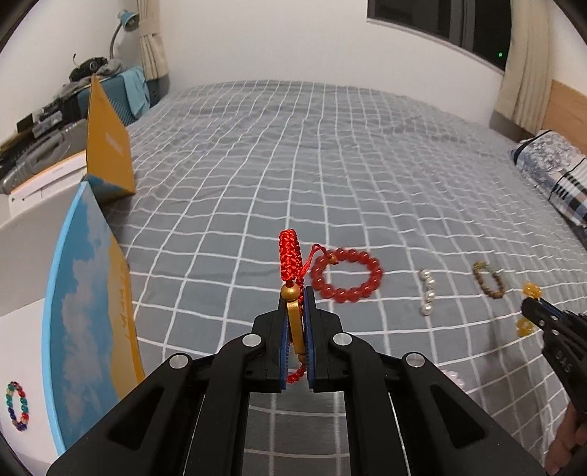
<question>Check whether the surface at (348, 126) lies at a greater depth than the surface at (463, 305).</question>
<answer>Yes</answer>
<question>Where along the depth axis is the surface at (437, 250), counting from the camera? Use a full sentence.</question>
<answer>The surface at (437, 250) appears at a camera distance of 26.7 centimetres.</answer>
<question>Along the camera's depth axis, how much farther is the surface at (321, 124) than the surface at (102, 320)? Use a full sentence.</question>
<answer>The distance from the camera to the surface at (321, 124) exceeds that to the surface at (102, 320) by 52.5 centimetres.</answer>
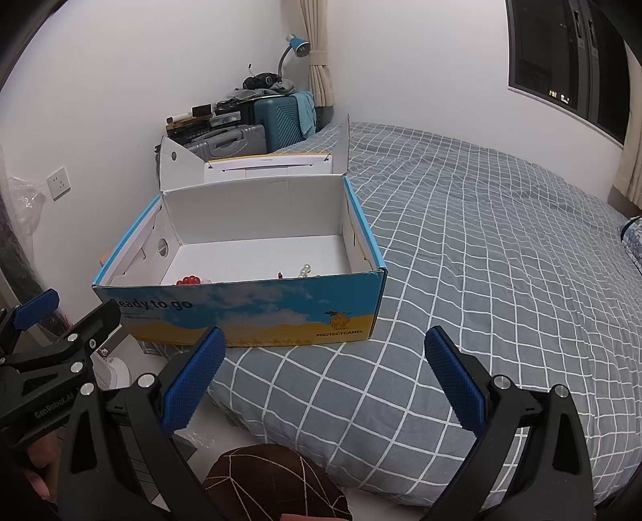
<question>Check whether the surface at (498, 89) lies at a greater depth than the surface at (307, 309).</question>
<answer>Yes</answer>
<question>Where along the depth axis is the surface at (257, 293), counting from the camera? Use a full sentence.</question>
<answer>The surface at (257, 293) appears at a camera distance of 21.8 centimetres.</answer>
